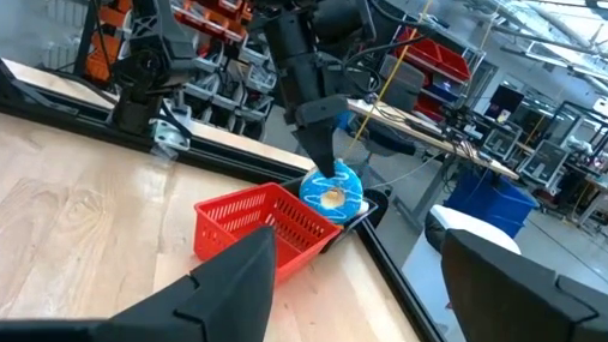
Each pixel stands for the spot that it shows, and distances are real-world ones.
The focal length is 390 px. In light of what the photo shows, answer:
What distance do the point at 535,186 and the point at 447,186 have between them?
2266 mm

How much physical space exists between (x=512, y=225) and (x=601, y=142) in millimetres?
2681

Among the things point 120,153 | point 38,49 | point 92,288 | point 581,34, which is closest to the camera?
point 92,288

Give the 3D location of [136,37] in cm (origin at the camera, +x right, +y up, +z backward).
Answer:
(-21.2, 16.9, -50.0)

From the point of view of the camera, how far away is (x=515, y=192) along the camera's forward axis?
2.939 metres

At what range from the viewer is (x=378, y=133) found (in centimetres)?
301.2

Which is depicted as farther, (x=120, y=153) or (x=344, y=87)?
(x=120, y=153)

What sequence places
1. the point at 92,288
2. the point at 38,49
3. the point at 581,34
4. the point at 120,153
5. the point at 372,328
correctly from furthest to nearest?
the point at 581,34 → the point at 38,49 → the point at 120,153 → the point at 372,328 → the point at 92,288

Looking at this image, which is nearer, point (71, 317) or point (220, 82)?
point (71, 317)

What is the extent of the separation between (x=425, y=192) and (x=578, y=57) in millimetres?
3148

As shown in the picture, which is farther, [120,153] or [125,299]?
[120,153]

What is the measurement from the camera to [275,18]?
45.4 cm

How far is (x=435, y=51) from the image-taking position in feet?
13.465

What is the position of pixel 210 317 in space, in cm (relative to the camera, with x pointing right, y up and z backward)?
(-1.5, -2.3, -6.1)

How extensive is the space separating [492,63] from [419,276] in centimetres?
390.0

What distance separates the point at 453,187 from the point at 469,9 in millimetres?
2664

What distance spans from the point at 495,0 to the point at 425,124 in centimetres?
275.8

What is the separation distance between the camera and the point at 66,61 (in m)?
2.667

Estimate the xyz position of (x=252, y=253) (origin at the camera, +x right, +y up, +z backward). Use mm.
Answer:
(-11, -18, -86)

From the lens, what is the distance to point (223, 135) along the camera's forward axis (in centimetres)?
74.7

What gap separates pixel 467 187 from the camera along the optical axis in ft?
9.748

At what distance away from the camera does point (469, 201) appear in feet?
9.593

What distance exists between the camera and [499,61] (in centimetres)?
473.1
